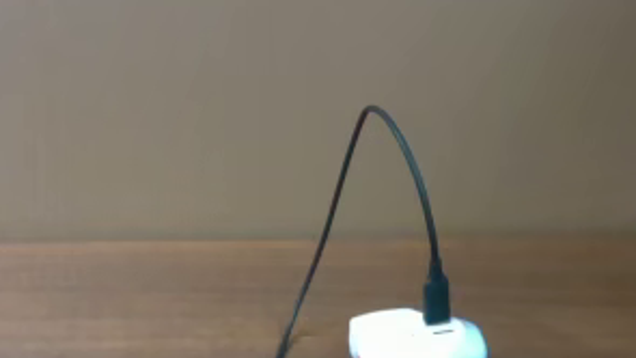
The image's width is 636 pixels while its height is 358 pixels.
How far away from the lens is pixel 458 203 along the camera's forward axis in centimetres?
63.2

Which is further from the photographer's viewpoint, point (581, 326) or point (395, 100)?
point (395, 100)

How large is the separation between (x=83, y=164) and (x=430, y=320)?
0.377 m

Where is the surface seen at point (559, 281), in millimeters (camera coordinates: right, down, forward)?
(193, 82, 543)

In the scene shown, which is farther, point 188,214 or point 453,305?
point 188,214

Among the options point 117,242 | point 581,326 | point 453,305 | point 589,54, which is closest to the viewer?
point 581,326

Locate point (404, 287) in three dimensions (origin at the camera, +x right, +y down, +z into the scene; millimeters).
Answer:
(68, 85, 539)

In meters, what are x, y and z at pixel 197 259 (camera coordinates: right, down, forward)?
(-0.101, 0.069, 0.595)

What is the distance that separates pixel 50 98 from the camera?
1.990ft

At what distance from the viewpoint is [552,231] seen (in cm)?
63.8

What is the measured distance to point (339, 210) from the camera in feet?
2.085

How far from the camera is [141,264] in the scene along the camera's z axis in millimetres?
593

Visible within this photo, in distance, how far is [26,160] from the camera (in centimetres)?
62.4

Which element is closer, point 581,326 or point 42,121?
point 581,326

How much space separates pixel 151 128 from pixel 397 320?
321 mm

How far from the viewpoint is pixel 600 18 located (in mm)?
578

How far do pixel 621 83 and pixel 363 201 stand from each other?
24.4cm

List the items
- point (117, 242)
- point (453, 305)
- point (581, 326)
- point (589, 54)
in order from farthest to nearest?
point (117, 242)
point (589, 54)
point (453, 305)
point (581, 326)

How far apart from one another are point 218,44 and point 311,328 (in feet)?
0.818

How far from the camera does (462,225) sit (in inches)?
25.15

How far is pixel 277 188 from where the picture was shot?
0.629 metres

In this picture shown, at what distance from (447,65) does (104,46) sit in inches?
11.08

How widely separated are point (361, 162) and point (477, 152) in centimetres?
10.3
